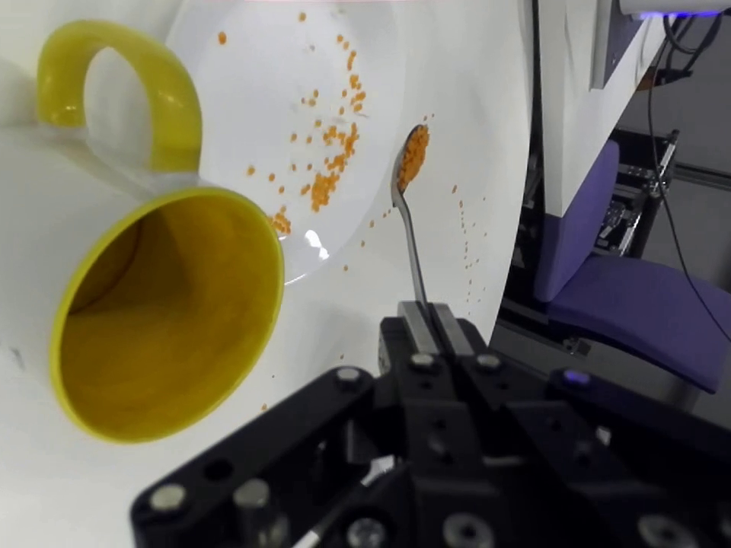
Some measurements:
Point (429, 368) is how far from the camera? 12.0 cm.
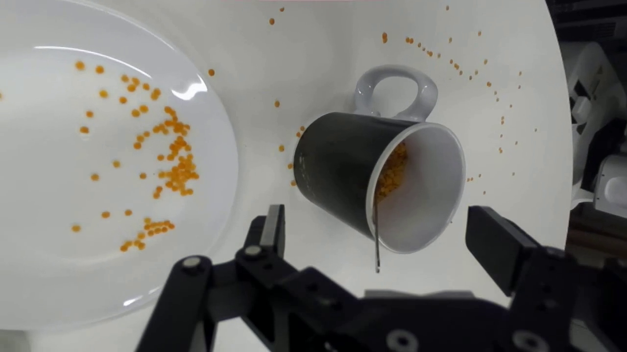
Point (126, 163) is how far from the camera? 21.0 cm.
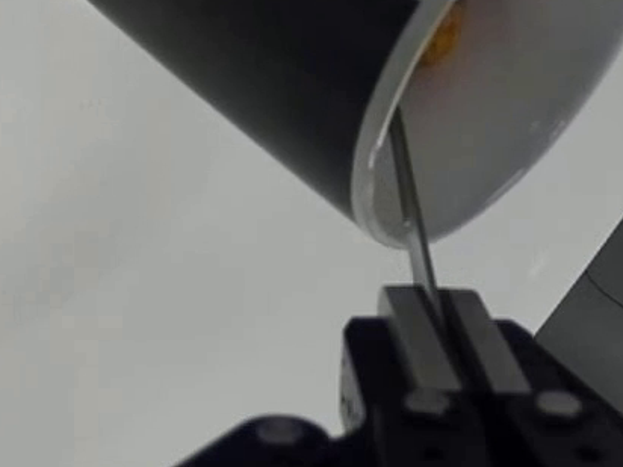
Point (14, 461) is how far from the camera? 36.0 cm.
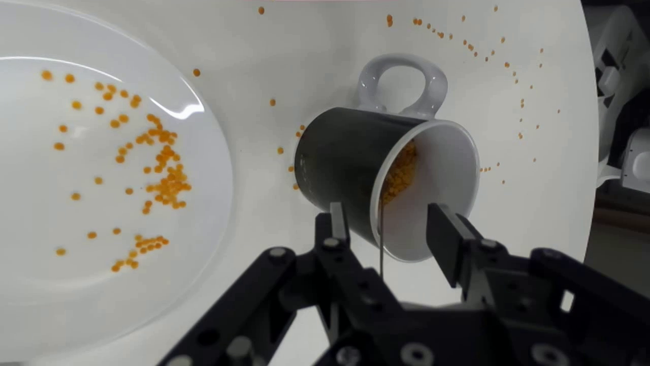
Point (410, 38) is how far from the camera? 29.0 cm.
